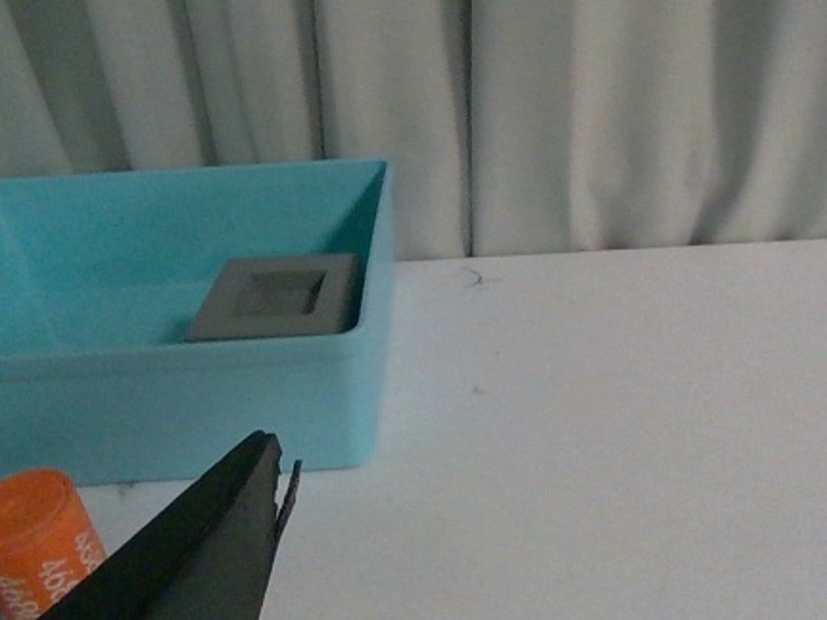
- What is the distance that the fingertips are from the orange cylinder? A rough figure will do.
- Approx. 31 cm
